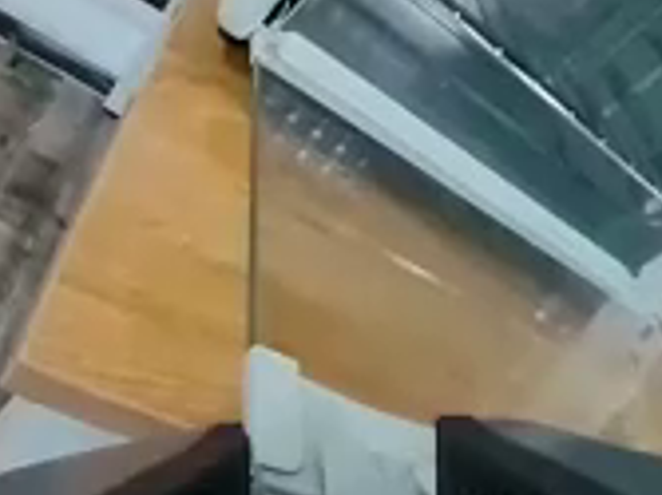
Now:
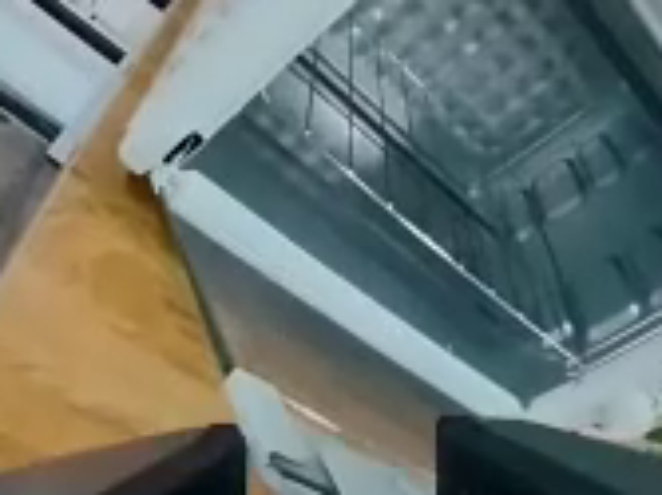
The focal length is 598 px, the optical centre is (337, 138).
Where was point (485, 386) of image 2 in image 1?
[591, 250]
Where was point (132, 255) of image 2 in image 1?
[240, 126]
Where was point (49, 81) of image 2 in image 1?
[97, 35]
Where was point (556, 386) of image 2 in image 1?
out of view
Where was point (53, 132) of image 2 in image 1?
[107, 85]
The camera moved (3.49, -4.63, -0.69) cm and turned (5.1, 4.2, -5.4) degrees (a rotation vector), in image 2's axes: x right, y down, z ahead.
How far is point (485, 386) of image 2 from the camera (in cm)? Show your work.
In image 1: (591, 250)
Lens distortion: too large to triangulate
Depth by eye: about 40.0 cm
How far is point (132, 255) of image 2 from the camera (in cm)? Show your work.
In image 1: (240, 126)
Lens distortion: too large to triangulate
Depth by eye: about 28.3 cm
